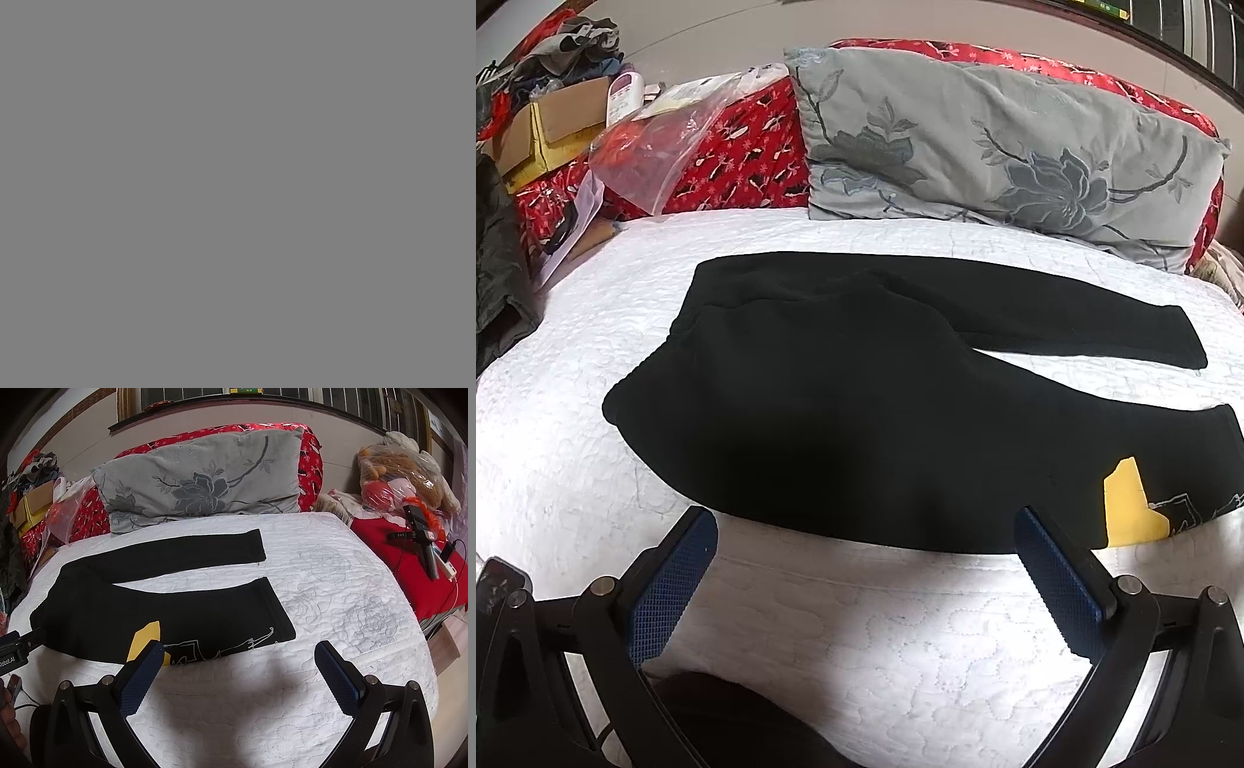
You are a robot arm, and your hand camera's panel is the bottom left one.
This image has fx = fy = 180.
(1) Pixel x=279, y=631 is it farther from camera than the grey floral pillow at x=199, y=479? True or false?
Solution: False.
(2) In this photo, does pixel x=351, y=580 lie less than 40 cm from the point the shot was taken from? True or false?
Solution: True.
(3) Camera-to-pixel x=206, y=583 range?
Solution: About 27.3 cm.
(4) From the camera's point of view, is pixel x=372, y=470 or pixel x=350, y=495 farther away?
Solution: Pixel x=350, y=495.
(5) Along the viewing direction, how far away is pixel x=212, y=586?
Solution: About 26.9 cm.
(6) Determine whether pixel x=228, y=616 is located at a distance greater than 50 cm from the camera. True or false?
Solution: False.
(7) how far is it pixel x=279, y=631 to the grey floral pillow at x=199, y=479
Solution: About 40.9 cm.
